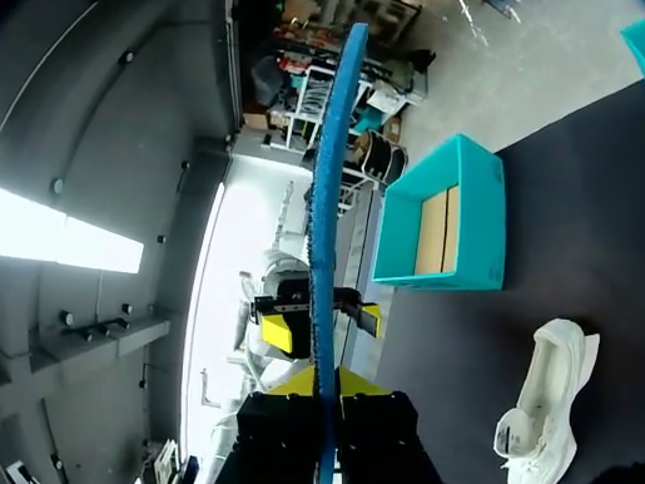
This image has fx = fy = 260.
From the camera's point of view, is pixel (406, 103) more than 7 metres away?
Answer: nope
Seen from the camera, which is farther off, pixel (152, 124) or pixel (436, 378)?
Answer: pixel (152, 124)
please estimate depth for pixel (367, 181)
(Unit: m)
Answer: about 4.12 metres
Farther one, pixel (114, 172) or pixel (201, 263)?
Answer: pixel (201, 263)
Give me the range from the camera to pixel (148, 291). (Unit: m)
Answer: about 3.92 metres
